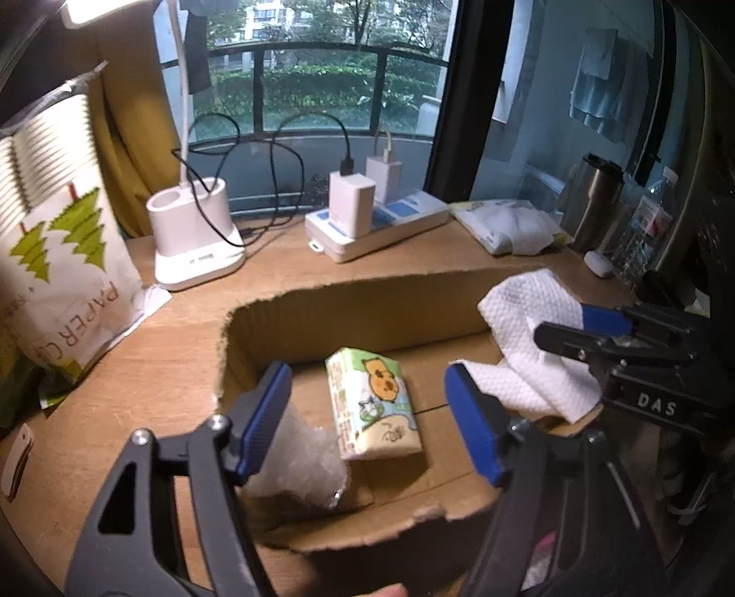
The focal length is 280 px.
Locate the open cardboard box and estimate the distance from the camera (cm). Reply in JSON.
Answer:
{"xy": [349, 299], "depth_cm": 17.4}

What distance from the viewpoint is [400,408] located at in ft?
0.503

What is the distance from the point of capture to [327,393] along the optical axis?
0.182 metres

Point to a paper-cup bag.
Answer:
(60, 276)

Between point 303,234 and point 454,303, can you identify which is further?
point 303,234

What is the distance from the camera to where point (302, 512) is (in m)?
0.126

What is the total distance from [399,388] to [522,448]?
0.107 m

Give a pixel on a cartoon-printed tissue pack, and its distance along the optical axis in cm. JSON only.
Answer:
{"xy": [375, 404], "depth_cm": 14.6}

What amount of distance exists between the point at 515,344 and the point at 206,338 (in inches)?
9.40

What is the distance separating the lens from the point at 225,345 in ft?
0.420

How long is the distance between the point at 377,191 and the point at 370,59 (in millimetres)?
244

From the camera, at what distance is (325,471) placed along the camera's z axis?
115 millimetres

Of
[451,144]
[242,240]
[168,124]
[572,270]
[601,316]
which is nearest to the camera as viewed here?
[601,316]

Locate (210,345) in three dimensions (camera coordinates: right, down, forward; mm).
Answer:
(-126, 40, 201)

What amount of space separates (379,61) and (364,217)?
308mm

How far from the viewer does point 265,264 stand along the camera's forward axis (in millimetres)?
280

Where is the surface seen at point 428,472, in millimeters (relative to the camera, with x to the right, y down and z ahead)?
(40, 112, 150)

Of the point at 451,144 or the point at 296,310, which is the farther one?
the point at 451,144

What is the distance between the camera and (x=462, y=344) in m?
0.227

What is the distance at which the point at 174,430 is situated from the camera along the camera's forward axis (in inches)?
5.72

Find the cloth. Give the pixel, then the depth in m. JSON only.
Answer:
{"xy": [528, 340], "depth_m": 0.170}
